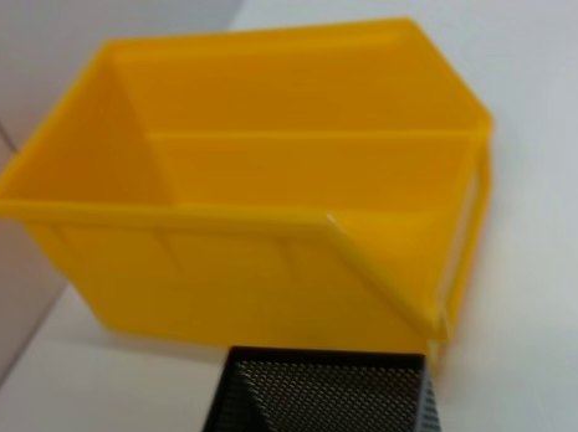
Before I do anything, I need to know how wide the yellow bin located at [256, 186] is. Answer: 168 mm
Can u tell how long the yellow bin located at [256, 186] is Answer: 250 mm
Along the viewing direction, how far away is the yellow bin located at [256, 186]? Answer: 477 mm
